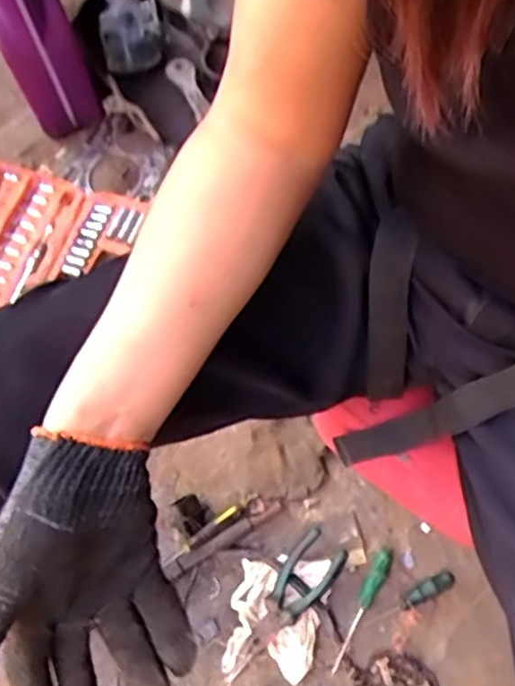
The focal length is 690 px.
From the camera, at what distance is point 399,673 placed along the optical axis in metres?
0.74

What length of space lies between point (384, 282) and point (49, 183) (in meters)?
0.63

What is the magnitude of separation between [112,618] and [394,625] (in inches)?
18.35

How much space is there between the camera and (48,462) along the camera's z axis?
1.124ft

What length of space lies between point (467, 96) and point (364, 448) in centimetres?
44.5

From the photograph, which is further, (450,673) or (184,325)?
(450,673)

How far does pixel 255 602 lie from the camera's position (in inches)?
30.30

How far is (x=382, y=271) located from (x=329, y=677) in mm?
482

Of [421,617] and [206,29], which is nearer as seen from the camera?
[421,617]

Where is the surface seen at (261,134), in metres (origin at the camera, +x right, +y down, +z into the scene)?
(0.002, -0.114, 0.377)

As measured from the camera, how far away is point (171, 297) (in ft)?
1.24

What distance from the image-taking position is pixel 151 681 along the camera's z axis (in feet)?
1.17

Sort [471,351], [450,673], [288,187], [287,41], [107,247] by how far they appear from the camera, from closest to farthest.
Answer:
[287,41]
[288,187]
[471,351]
[450,673]
[107,247]

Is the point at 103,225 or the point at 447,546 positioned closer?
the point at 447,546

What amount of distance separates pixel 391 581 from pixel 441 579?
5.5 cm

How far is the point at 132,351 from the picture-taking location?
0.37 meters

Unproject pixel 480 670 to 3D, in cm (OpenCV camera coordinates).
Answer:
(24.6, 36.2, 74.9)

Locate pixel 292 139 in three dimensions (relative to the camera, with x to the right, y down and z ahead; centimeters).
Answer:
(2.0, -11.4, 38.6)

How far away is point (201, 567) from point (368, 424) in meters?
0.29

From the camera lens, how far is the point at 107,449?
1.180 ft

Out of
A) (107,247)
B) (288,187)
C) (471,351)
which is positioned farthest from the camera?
(107,247)

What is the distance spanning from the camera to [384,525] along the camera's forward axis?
81.1cm

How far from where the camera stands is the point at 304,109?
0.38m
